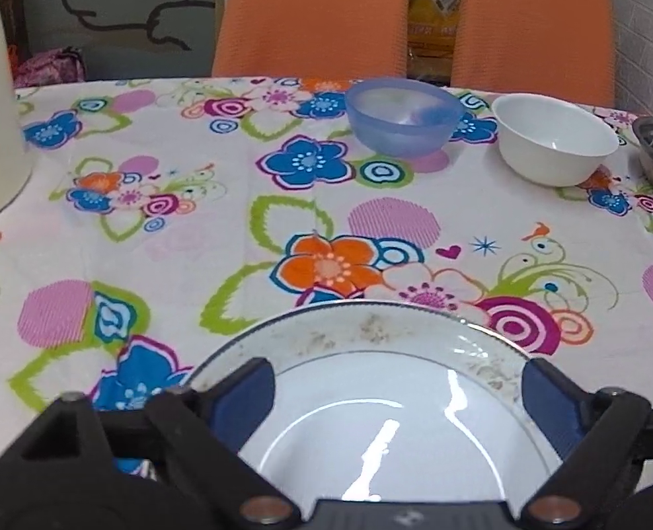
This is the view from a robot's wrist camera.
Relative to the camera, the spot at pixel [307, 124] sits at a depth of 0.44 m.
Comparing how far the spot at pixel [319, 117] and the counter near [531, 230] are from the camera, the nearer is the counter near [531, 230].
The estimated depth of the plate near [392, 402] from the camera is 0.21 m.
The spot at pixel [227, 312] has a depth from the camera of 0.27 m.
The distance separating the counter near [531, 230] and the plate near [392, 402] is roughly 0.19 m.
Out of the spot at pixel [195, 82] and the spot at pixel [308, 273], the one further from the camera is the spot at pixel [195, 82].
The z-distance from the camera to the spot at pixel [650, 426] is 0.08 m.
